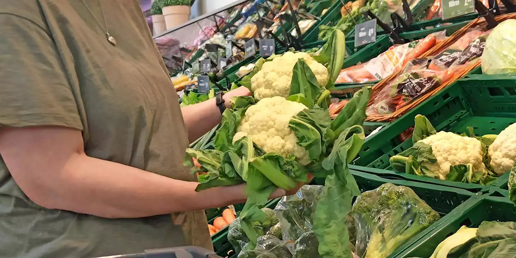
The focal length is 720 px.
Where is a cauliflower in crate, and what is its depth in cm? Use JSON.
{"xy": [446, 155], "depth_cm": 154.6}
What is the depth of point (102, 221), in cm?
120.5
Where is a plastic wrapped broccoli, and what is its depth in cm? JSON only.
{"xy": [298, 211], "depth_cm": 143.7}
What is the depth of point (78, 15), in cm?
121.0
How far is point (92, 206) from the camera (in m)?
1.176
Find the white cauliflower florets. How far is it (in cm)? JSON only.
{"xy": [283, 75], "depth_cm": 131.0}
